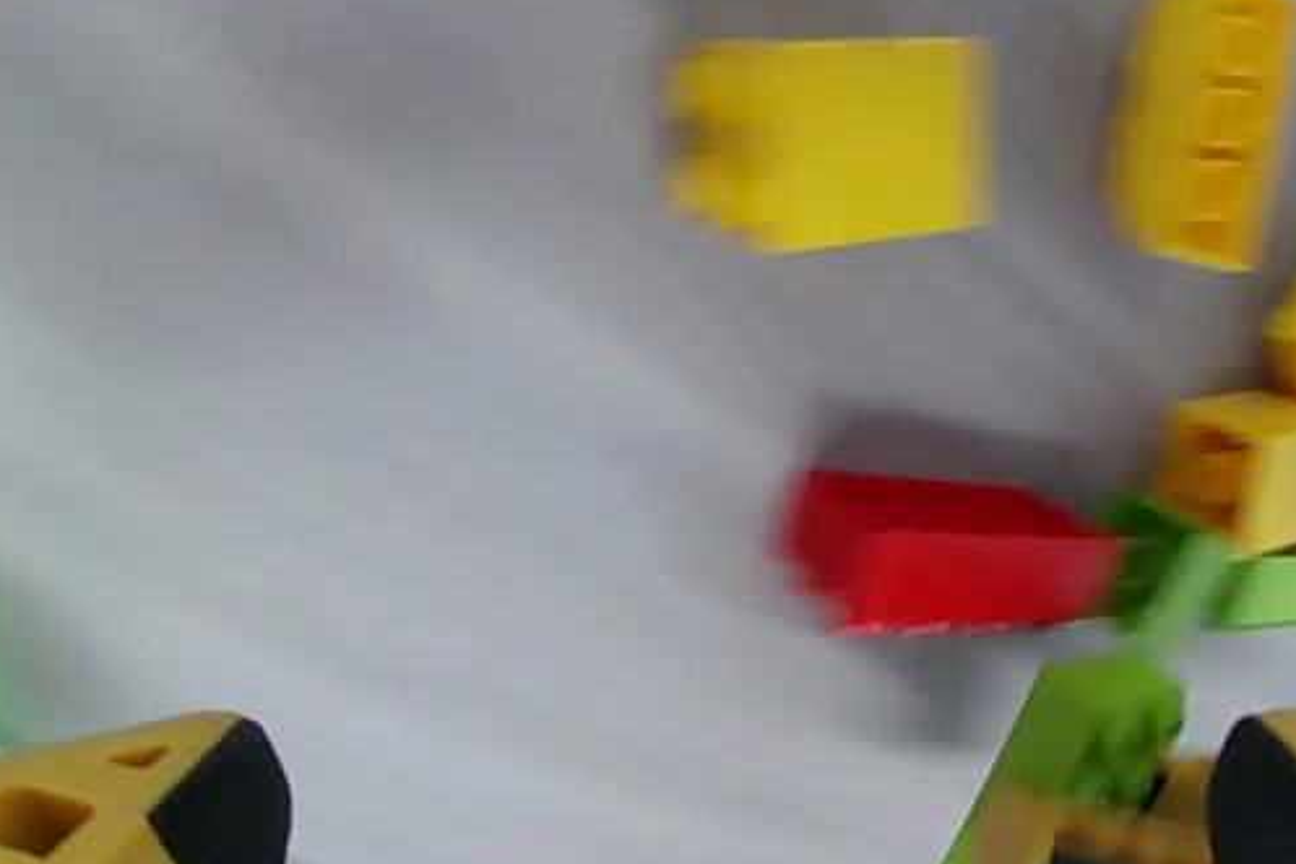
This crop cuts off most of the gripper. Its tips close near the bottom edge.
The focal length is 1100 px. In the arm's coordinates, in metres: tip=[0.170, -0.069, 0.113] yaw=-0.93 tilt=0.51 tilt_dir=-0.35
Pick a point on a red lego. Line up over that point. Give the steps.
Red lego: at (906, 555)
Spot straight below the gripper: (460, 446)
Offset right in the picture ≈ 0.070 m
Offset up in the picture ≈ -0.021 m
Picture right, in the arm's axes = (cos(yaw), sin(yaw)) = (cos(-0.93), sin(-0.93)) = (0.598, -0.802)
Picture up, in the arm's axes = (-sin(yaw), cos(yaw)) = (0.802, 0.598)
Move = offset right × picture right + offset up × picture up = 0.070 × (0.598, -0.802) + (-0.021) × (0.802, 0.598) = (0.025, -0.069) m
New position = tip + move = (0.170, -0.069) + (0.025, -0.069) = (0.195, -0.138) m
Length of the move = √(0.025² + (-0.069)²) = 0.073 m
Already lined up (within 0.02 m)? 0.073 ≥ 0.02, so no
